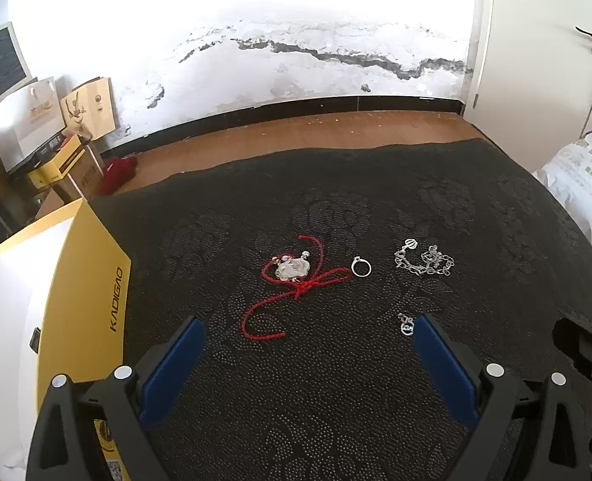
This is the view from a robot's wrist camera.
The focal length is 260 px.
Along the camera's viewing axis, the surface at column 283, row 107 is 1.372 metres out.
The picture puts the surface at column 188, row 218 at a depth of 0.313 metres.
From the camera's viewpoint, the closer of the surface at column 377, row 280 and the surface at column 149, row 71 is the surface at column 377, row 280.
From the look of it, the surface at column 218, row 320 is 0.226 metres from the camera.
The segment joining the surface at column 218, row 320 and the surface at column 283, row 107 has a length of 1.423 metres.
